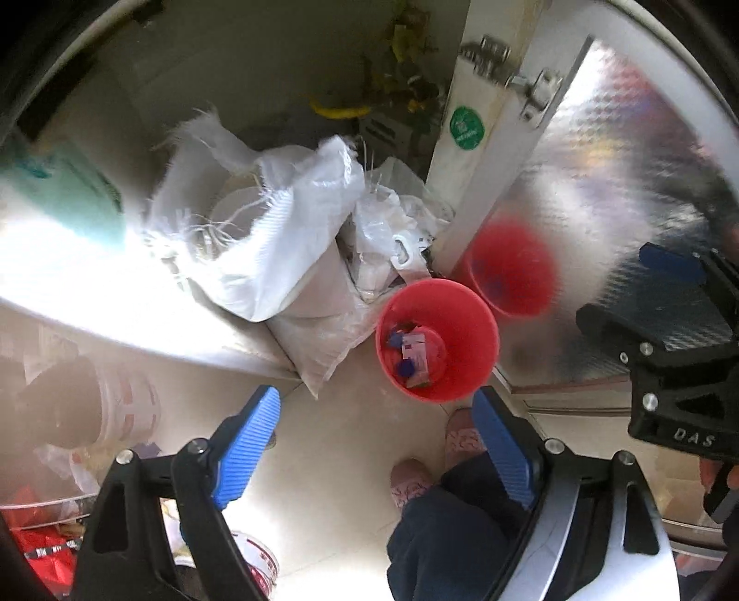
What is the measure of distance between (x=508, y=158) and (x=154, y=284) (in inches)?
13.86

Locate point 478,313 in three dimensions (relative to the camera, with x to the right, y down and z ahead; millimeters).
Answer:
(200, 5, 512)

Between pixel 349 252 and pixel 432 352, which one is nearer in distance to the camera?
pixel 349 252

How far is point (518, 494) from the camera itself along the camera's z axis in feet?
0.201

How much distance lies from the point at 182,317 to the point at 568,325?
45.7 centimetres

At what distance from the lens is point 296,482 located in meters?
0.628

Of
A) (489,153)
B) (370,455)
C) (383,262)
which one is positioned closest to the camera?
(489,153)

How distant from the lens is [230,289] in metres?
0.226

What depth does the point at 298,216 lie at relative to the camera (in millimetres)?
240

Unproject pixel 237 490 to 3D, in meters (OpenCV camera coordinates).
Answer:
(-0.042, 0.055, 0.067)

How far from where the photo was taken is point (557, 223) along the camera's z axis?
0.819 feet

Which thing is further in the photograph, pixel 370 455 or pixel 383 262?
pixel 370 455

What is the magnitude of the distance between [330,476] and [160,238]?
0.670 meters

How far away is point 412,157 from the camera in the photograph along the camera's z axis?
453 mm

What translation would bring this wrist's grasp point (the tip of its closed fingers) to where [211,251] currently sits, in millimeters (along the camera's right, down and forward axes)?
(-117, -78, 49)

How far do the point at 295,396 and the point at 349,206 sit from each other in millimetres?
571

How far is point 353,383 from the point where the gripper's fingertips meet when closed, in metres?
0.589

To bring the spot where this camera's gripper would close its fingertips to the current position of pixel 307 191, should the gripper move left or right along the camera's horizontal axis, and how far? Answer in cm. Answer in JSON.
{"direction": "left", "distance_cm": 5.4}

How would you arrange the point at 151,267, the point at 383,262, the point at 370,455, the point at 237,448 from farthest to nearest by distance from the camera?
the point at 370,455, the point at 383,262, the point at 151,267, the point at 237,448

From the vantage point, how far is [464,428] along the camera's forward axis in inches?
25.06

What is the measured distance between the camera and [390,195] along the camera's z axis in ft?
1.281

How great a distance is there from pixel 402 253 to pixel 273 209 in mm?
334

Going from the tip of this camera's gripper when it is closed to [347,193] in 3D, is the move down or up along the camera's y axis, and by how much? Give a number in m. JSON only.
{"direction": "up", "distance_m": 0.131}

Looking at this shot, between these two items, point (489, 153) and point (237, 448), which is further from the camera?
point (489, 153)

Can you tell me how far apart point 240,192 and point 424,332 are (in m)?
0.540

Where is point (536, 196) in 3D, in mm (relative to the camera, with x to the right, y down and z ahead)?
(176, -123, 250)

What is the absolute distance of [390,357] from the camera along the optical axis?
635 mm
